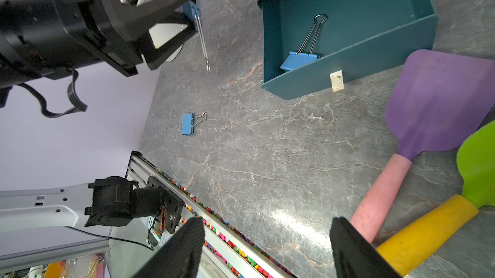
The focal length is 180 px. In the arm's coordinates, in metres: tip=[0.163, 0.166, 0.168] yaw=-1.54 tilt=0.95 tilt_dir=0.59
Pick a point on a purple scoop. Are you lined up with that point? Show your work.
Purple scoop: pixel (449, 88)
Where the gripper would land, going straight down: (347, 204)
Error right in the image ≈ 0.106 m
Error up in the image ≈ 0.102 m
Image right, in the arm's axes = (cos(yaw), sin(yaw)) = (cos(-1.54), sin(-1.54)) = (0.031, -1.000)
Image up, in the arm's axes = (-sin(yaw), cos(yaw)) = (1.000, 0.031)
Move = error right × image right + error up × image up = 0.106 × (0.031, -1.000) + 0.102 × (1.000, 0.031) = (0.105, -0.103) m
New position = tip + move = (0.163, 0.166) + (0.105, -0.103) = (0.268, 0.063) m
Distance to move = √(0.105² + (-0.103)²) = 0.147 m
Lined up (within 0.02 m)? 0.147 ≥ 0.02, so no
